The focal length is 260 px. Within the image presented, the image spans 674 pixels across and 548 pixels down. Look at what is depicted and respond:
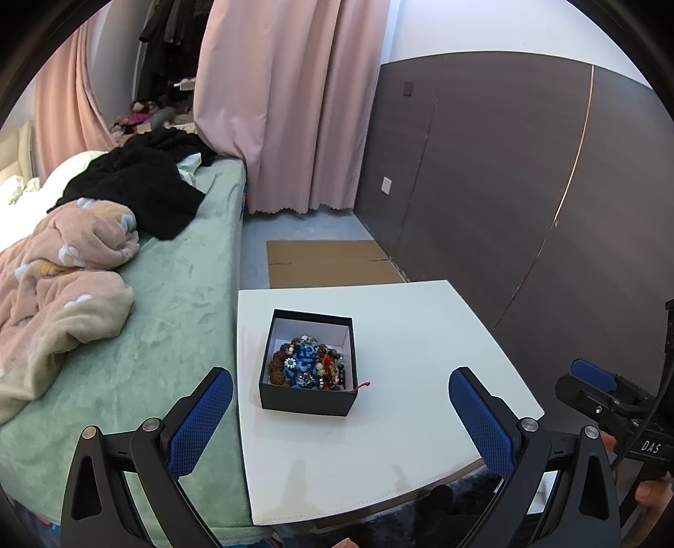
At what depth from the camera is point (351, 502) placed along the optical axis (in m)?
0.202

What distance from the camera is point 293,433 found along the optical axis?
0.258m

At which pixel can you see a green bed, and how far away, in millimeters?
[169,304], 369 millimeters

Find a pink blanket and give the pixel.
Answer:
(59, 278)

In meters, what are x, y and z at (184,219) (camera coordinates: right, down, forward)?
(-0.413, -0.197, 0.585)

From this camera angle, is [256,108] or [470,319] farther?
[256,108]

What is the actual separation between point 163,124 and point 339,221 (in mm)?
1707

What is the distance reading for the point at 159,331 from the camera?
1.056ft

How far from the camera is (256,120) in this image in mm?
1125

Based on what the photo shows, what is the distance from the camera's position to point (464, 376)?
9.3 cm

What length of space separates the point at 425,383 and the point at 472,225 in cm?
73.1

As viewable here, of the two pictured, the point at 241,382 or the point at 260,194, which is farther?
the point at 260,194

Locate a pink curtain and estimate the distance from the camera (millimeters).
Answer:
(287,106), 1154 millimeters

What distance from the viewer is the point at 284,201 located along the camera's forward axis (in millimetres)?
1587

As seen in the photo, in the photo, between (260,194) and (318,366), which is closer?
(318,366)

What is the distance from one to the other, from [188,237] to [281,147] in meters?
1.048

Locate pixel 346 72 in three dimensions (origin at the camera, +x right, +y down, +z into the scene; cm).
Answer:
(4.1, -132.9, 114.4)

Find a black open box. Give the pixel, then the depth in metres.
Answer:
(308, 398), 0.257 metres

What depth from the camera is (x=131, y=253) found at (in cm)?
40.8

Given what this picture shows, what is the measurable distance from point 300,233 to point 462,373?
1530mm

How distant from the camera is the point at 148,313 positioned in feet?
1.125

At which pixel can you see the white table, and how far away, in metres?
(421, 337), 0.409 metres
